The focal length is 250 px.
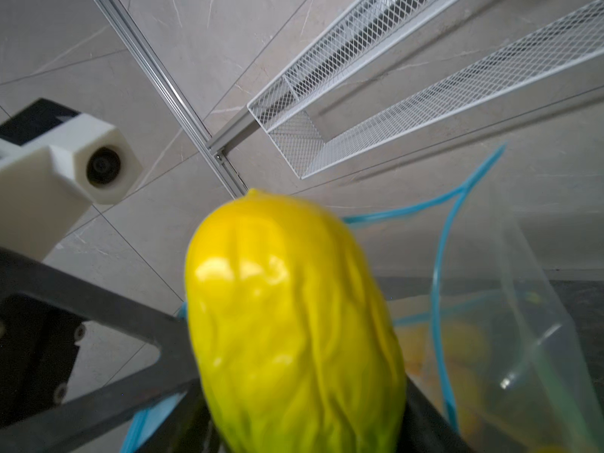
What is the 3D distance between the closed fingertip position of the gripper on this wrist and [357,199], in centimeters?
44.9

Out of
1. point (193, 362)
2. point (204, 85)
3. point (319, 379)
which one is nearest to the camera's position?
point (319, 379)

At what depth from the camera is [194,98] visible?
2.009ft

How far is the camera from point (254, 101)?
13.78 inches

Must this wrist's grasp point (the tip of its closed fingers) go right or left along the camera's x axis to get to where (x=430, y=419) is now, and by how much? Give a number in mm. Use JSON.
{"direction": "right", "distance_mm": 30}

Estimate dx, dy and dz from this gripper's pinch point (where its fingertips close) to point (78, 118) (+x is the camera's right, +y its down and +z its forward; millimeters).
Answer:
(-109, -99, 28)

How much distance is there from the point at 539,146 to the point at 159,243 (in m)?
0.699

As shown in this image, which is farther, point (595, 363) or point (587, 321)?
point (587, 321)

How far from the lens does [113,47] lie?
0.565 metres

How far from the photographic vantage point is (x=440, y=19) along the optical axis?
0.291 m

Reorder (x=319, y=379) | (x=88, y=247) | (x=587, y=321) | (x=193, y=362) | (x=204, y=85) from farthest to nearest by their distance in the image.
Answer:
(x=204, y=85) → (x=88, y=247) → (x=587, y=321) → (x=193, y=362) → (x=319, y=379)

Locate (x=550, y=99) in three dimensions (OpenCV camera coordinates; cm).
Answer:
(27.6, -13.1, 27.6)

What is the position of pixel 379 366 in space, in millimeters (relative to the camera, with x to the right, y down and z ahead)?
(19, 33, 63)

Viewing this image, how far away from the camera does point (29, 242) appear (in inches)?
4.62

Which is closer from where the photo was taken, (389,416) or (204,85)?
(389,416)

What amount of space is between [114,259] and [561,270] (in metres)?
0.789

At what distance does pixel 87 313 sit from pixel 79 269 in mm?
554

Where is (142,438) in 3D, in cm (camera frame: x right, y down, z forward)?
(-5.0, 6.2, 8.0)

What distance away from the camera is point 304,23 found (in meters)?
0.377

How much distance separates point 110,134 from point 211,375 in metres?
0.118

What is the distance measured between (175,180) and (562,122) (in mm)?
699

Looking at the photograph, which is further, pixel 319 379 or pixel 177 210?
pixel 177 210

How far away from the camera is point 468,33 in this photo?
0.282m

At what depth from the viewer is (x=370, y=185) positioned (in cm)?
48.0

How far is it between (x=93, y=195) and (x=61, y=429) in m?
0.096

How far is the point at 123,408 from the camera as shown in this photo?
0.247 feet

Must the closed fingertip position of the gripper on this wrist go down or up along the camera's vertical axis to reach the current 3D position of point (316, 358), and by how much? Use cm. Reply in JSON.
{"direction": "up", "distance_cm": 2.2}
